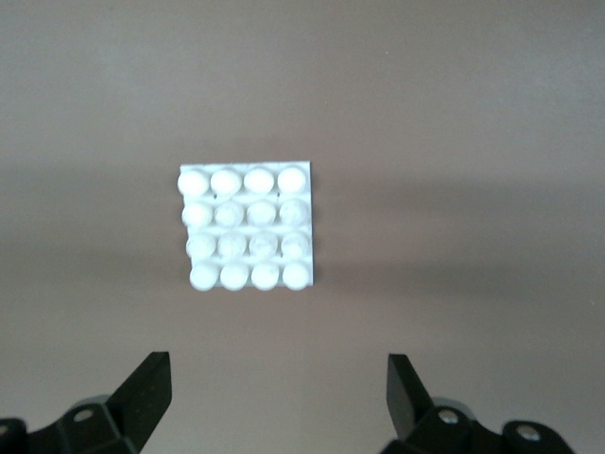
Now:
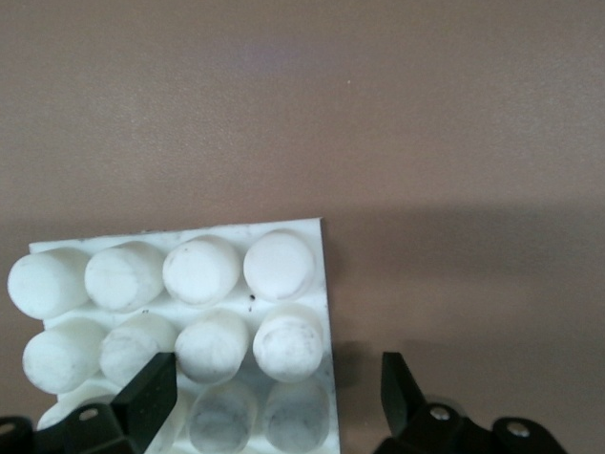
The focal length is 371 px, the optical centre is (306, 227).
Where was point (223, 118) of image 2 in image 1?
[270, 115]
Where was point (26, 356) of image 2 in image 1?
[184, 212]
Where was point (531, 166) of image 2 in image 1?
[400, 145]
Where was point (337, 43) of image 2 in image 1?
[321, 86]
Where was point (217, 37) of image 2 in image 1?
[269, 79]
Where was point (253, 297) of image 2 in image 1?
[279, 194]
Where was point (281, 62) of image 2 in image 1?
[297, 92]
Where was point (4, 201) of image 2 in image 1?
[168, 145]
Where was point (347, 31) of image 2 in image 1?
[326, 80]
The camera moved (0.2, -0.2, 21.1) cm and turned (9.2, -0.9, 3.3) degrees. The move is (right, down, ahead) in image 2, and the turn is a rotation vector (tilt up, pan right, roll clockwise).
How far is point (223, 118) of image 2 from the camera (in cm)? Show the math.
Match in image 1: (270, 115)
Lens distortion: small
Without the rotation = (270, 115) rotated by (-9.2, 0.9, -3.3) degrees = (273, 180)
Disparity in y = 180 − 118 = 62 px
Pixels from centre = 180 − 227 = -47 px
Depth = (focal length × move down − pixels from centre × move ahead) ÷ disparity = (371 × (-0.2) − (-47) × 21.1) ÷ 62 = (-74.2 − (-991.7)) ÷ 62 = 917.5 ÷ 62 = 14.8 cm
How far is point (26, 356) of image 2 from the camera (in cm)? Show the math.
Match in image 1: (184, 212)
Lens distortion: small
Without the rotation = (184, 212) rotated by (-9.2, 0.9, -3.3) degrees = (191, 279)
Disparity in x = 191 − 26 = 165 px
Pixels from centre = 191 − 306 = -115 px
Depth = (focal length × move right − pixels from centre × move ahead) ÷ disparity = (371 × 0.2 − (-115) × 21.1) ÷ 165 = (74.2 − (-2426.5)) ÷ 165 = 2500.7 ÷ 165 = 15.2 cm
